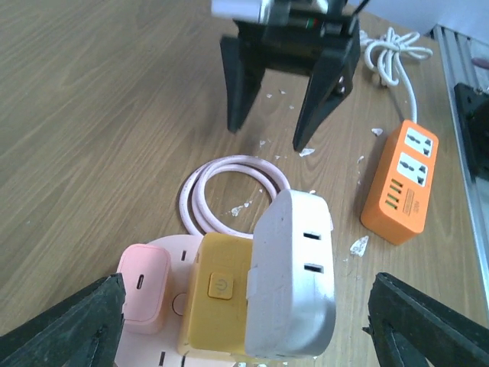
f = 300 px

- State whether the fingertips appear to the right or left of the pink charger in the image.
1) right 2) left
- 1
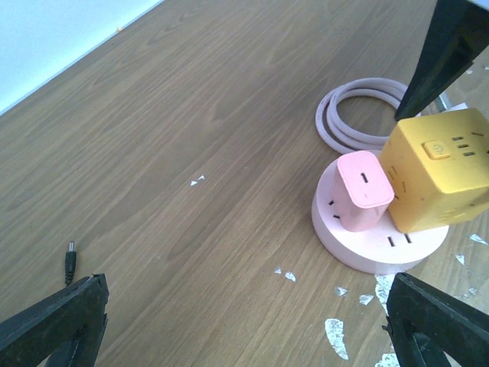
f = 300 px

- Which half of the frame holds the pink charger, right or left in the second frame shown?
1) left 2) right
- 2
